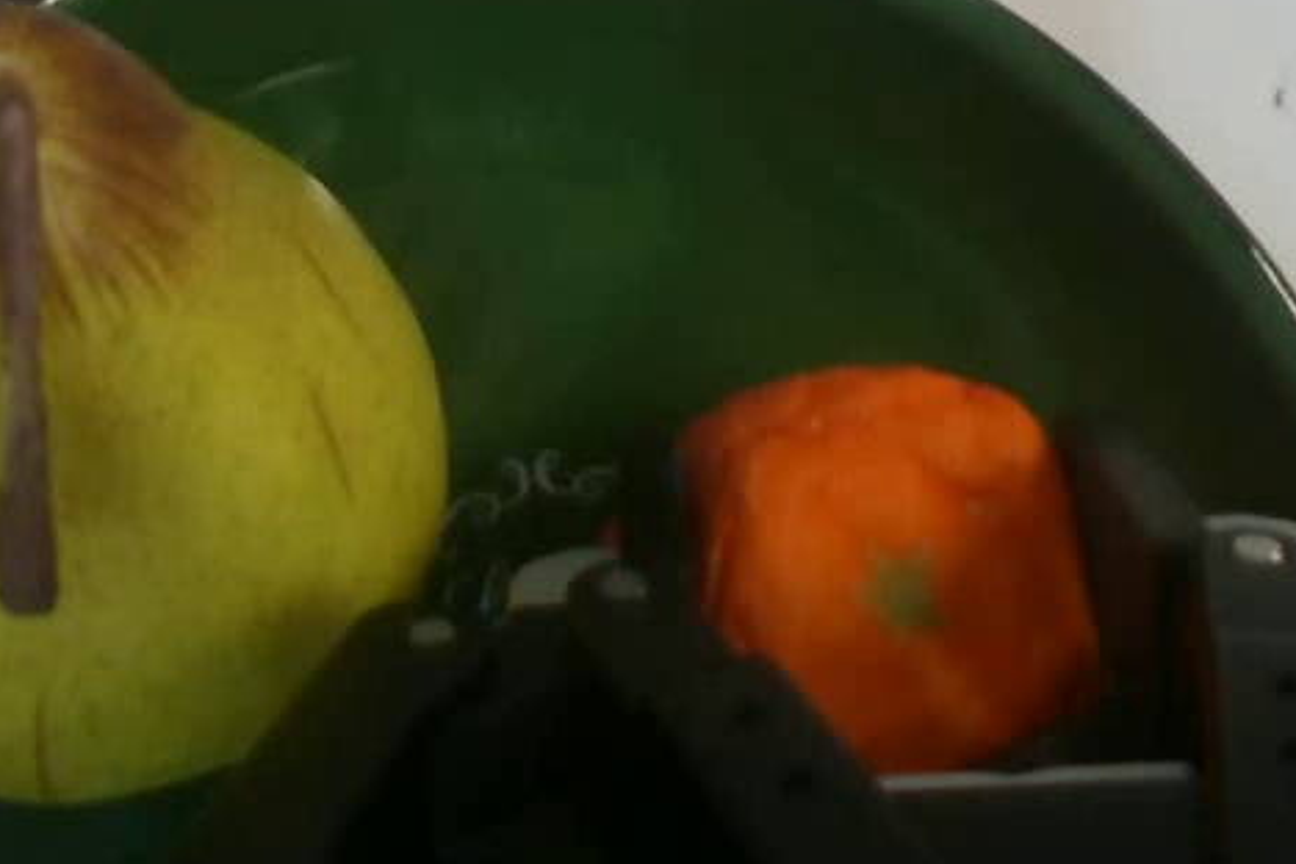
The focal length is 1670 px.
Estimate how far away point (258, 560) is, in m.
0.165
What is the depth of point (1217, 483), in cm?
23.3
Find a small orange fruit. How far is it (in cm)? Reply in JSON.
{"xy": [882, 594], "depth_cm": 16.1}
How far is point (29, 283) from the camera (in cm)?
14.2
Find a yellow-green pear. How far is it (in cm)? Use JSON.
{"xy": [101, 425], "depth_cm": 15.0}
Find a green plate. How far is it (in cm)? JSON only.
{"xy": [790, 120], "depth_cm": 25.0}
